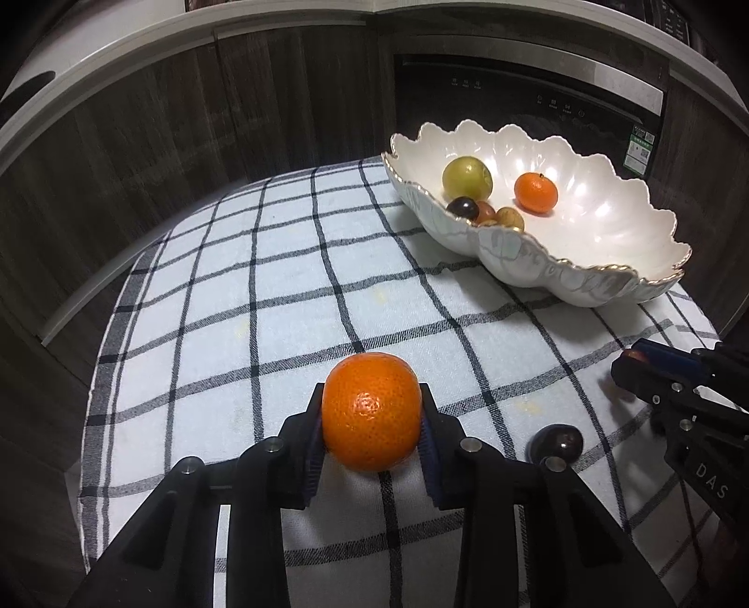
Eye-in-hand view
Which side should I shove the checked cloth located at [262, 290] from, right or left, so it slides out of the frame across the more distant side edge? Left
If the camera panned right, would the checked cloth located at [262, 290]'s distance from the centre of the view grow? Yes
